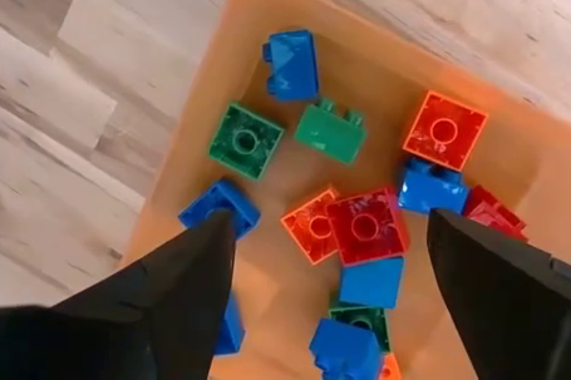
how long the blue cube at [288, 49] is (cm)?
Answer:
3cm
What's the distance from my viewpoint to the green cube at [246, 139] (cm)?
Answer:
22cm
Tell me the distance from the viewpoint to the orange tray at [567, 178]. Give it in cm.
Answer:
23cm
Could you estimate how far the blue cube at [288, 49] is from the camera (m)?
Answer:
0.19m
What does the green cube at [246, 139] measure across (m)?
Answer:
0.03m
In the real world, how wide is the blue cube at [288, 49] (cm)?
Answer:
2cm
